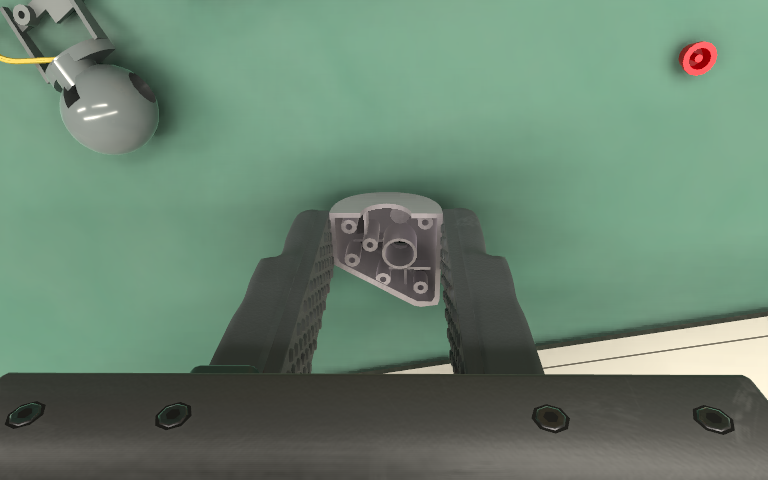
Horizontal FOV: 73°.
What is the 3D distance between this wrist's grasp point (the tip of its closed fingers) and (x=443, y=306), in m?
0.04

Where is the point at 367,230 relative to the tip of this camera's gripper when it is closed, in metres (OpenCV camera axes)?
(-0.006, -0.002, 0.001)

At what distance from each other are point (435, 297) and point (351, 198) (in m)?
0.04

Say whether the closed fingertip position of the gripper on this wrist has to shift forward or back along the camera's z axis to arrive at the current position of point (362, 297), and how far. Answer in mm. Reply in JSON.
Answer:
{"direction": "forward", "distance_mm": 26}

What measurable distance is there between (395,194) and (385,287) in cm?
3.0

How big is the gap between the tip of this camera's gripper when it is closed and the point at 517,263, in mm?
49

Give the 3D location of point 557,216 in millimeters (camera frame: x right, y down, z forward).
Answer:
(57, -8, 172)

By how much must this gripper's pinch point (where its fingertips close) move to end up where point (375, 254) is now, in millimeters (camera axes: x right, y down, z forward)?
(-4, 6, 10)

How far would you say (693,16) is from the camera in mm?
142

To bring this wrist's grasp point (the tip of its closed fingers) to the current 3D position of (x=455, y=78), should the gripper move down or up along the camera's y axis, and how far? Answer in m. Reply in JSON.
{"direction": "up", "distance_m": 0.046}

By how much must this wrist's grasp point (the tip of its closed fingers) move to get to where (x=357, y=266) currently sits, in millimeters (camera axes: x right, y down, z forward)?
(-9, 9, 3)

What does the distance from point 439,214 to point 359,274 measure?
0.03m

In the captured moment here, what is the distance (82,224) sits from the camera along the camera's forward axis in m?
0.18

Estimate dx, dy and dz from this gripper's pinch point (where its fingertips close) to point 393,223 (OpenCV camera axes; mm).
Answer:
(2, -5, 7)

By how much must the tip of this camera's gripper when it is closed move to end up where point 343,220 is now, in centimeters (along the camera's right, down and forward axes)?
(-1.3, -0.5, -0.6)

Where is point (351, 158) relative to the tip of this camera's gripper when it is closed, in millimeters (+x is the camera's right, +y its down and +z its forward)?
(-11, -25, 2)

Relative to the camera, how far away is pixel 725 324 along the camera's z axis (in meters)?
0.18

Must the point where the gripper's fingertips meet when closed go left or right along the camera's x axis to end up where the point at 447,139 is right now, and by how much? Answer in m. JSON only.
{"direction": "right", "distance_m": 0.019}

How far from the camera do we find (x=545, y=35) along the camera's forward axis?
0.480 ft

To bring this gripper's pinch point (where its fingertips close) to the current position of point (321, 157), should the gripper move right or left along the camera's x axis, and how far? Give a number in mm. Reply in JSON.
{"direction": "left", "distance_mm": 21}
